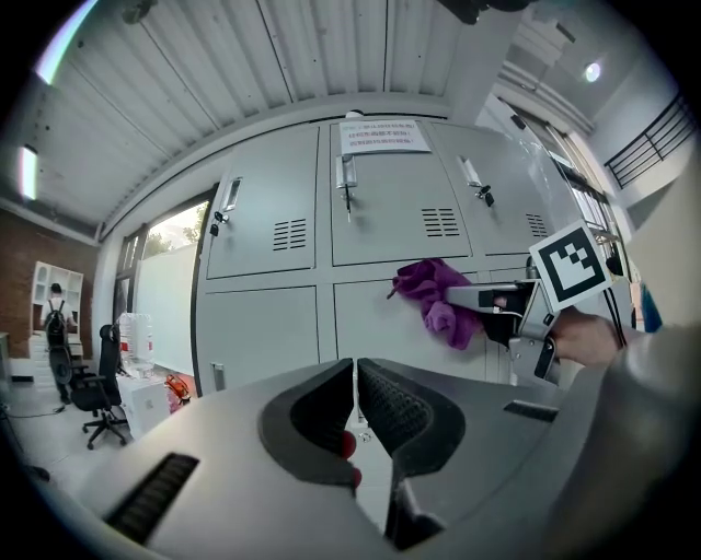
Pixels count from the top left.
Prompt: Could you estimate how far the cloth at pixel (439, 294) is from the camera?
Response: Approx. 8.9 inches

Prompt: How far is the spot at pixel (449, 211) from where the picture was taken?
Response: Approx. 11.2 inches

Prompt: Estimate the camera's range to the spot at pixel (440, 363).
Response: Approx. 9.3 inches

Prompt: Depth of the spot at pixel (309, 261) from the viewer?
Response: Approx. 11.2 inches

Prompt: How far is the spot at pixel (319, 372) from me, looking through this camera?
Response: Approx. 3.4 inches

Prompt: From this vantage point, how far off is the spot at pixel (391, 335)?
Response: Approx. 9.9 inches

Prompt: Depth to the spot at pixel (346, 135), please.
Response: Approx. 13.5 inches

